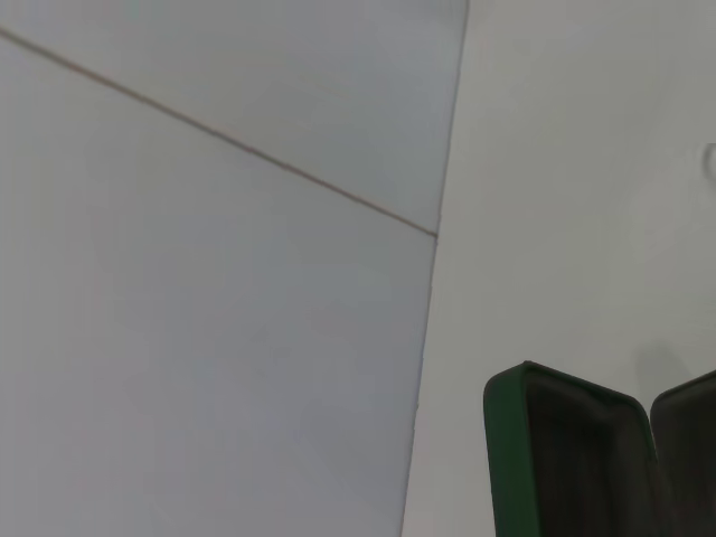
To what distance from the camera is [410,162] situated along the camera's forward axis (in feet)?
1.686

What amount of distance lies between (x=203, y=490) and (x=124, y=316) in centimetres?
10.1

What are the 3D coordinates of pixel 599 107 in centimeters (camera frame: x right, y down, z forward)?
(14.7, -9.7, 40.7)

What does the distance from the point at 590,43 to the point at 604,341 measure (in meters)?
0.214

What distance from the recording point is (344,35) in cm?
52.0

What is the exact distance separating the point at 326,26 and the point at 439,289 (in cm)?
21.5

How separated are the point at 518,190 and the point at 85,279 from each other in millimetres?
271

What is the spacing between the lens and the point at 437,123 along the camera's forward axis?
0.541 meters

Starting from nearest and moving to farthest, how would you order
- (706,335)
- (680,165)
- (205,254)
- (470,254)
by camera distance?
(706,335) → (680,165) → (205,254) → (470,254)

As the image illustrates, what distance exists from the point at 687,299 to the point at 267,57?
1.032 ft

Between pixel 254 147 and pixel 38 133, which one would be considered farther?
pixel 254 147

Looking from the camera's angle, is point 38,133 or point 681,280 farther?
point 38,133

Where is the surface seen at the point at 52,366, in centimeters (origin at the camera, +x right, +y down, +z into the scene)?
(-14.7, 4.7, 33.8)

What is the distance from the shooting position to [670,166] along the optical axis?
338mm

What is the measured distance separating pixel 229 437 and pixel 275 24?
0.292 metres

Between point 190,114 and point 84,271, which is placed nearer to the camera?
point 84,271

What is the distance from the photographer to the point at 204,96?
17.27 inches

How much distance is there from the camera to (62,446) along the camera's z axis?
0.328 m

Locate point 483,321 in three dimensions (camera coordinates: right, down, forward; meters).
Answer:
(0.083, 0.031, 0.427)

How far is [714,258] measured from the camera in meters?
0.293

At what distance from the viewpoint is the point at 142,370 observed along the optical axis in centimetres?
36.0

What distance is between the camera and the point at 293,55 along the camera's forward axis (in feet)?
1.604

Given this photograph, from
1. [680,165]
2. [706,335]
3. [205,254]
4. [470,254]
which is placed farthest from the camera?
[470,254]
